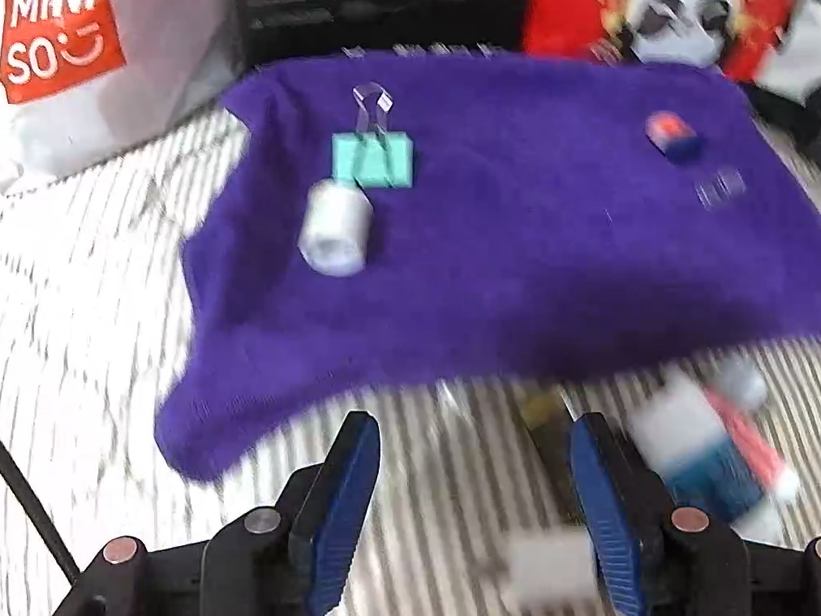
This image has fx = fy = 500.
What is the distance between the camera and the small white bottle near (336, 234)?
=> Approx. 21 centimetres.
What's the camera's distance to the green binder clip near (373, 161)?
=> Approx. 26 centimetres.
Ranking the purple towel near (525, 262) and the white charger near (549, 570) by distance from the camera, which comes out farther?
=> The purple towel.
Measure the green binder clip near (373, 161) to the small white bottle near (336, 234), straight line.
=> Approx. 7 centimetres.
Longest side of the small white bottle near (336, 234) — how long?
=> Approx. 4 centimetres.
